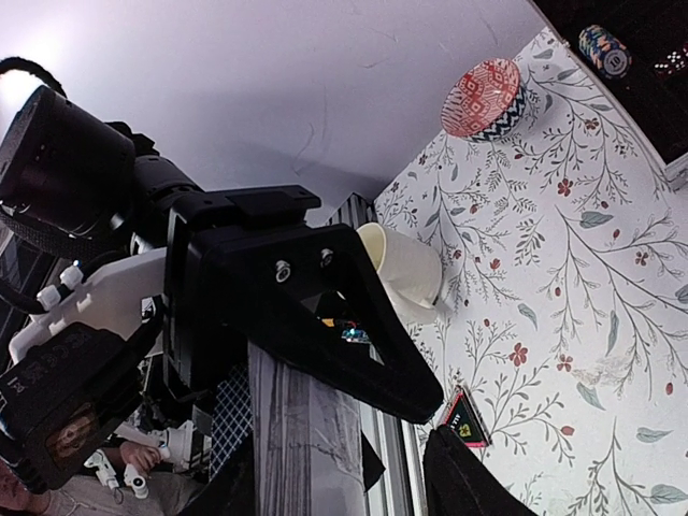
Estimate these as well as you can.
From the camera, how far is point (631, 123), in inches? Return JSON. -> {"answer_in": 8.9}
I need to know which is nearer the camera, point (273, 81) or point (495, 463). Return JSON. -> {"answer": "point (495, 463)"}
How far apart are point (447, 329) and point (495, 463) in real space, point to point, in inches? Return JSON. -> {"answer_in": 5.9}
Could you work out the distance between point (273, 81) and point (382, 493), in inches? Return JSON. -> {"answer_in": 22.3}
